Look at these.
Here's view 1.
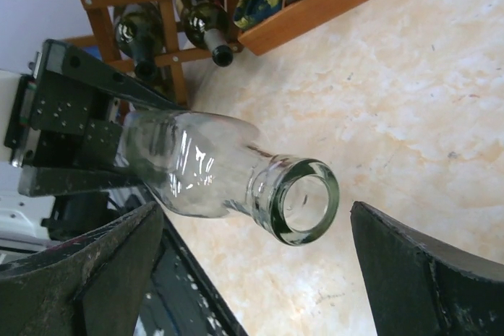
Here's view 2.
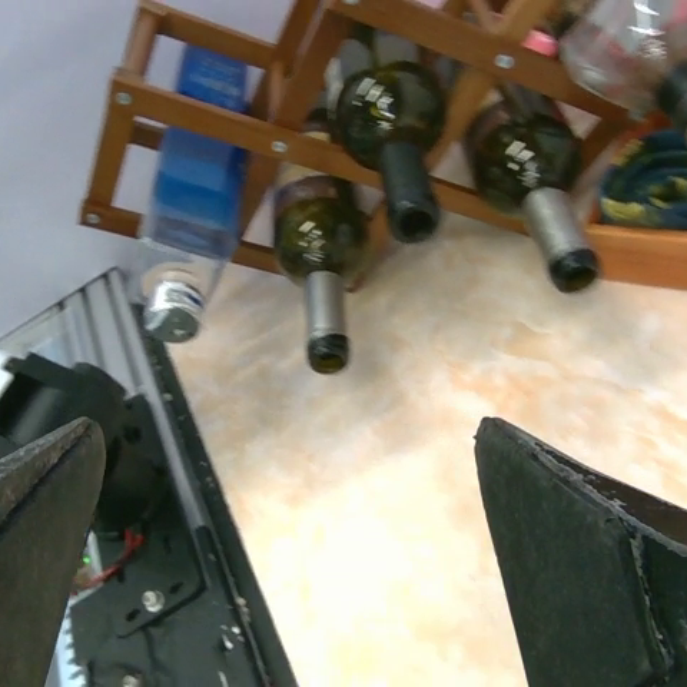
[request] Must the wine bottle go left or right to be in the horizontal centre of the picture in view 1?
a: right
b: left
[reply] a
